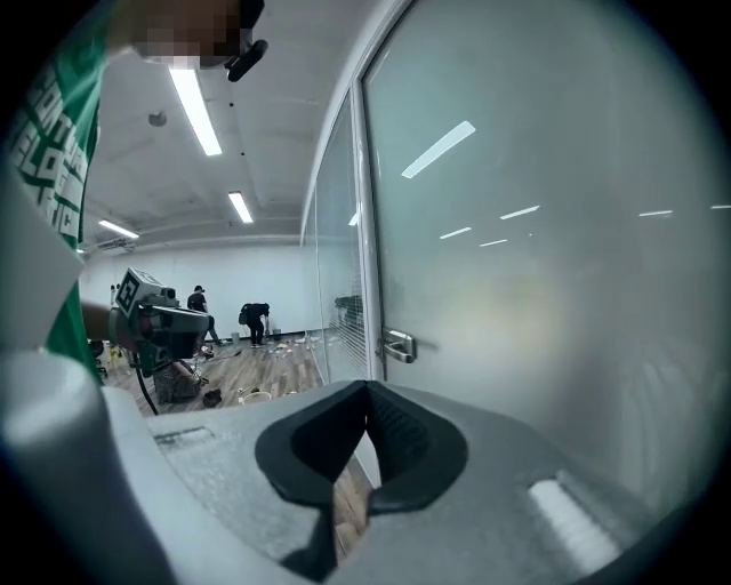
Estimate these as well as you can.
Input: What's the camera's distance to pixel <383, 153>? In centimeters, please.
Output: 48.6 cm
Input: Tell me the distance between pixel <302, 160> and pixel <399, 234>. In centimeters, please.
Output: 320.0 cm
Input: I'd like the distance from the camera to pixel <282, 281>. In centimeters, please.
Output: 426.1 cm
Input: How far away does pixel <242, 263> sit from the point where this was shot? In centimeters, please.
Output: 374.2 cm
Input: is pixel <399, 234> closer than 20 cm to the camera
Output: no
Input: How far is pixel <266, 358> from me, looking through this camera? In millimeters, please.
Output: 2797 mm
